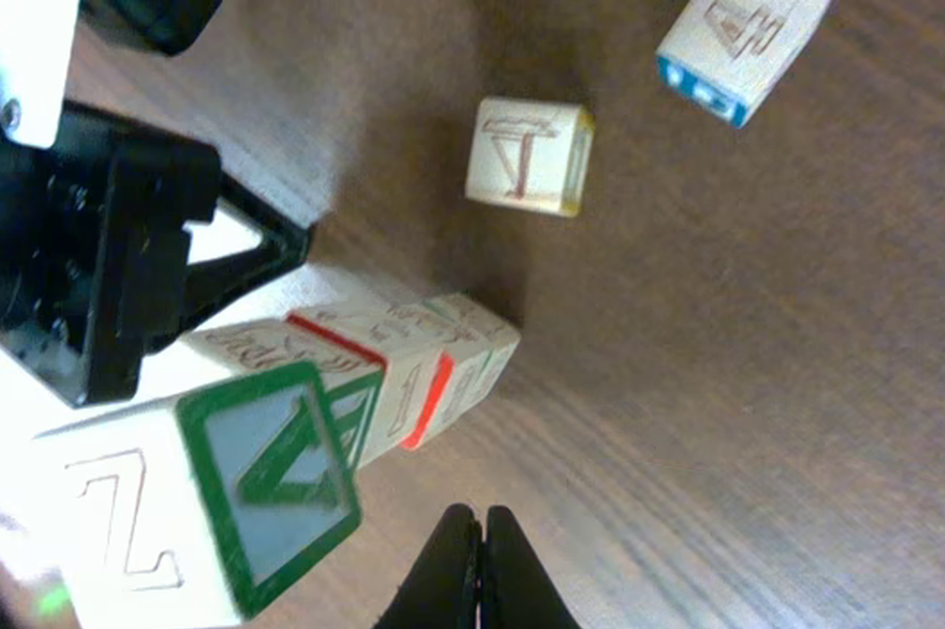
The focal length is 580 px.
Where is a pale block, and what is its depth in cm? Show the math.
Location: (535, 135)
Opposite edges: (521, 208), (539, 102)
Apparent span = √((539 − 521)² + (208 − 102)²) = 108 px
True span ≈ 3.1 cm
Distance = focal length × true span ÷ apparent span = 580 × 3.1 ÷ 108 = 16.6 cm
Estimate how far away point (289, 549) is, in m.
0.081
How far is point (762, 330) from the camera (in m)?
0.183
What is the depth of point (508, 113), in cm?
17.3
